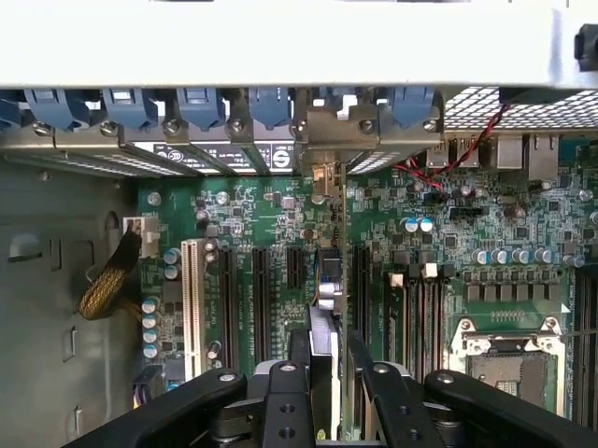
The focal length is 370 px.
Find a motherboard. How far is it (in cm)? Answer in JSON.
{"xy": [462, 282], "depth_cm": 23.1}
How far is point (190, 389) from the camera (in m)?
0.09
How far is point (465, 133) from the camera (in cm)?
19.5
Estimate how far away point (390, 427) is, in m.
0.08
